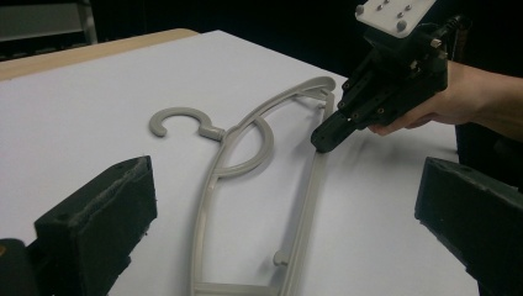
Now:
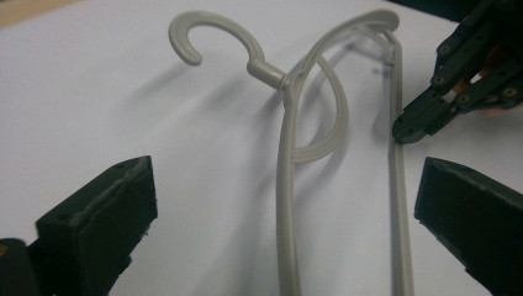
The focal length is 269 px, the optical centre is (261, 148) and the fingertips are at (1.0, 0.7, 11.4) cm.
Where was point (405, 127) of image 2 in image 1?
[318, 135]
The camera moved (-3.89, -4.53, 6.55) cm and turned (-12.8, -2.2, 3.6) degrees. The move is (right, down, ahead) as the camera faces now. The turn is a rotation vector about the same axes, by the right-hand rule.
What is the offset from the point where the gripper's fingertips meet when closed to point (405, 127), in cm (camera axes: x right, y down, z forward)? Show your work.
Match in image 1: (318, 135)
Lens distortion: small
Corrected for the turn = (318, 135) rotated by (12.8, 2.2, -3.6) degrees = (328, 69)
Parallax in x = 328 − 405 = -77 px
Pixels from centre = 328 − 261 = 67 px
Depth = (focal length × move right − pixels from centre × move ahead) ÷ parallax = (269 × (-3.89) − 67 × 6.55) ÷ (-77) = (-1046.41 − 438.85) ÷ (-77) = -1485.26 ÷ (-77) = 19.3 cm
Right of the camera = (x − centre x) × depth ÷ focal length = (405 − 261) × 19.3 ÷ 269 = 10.3 cm
Down from the camera = (y − centre y) × depth ÷ focal length = (127 − 148) × 19.3 ÷ 269 = -1.5 cm
From the fingertips = (right, down, depth) − fingertips = (10.3, -1.5, 19.3) − (1.0, 0.7, 11.4) = (9.3, -2.2, 7.9) cm
Between the fingers? no
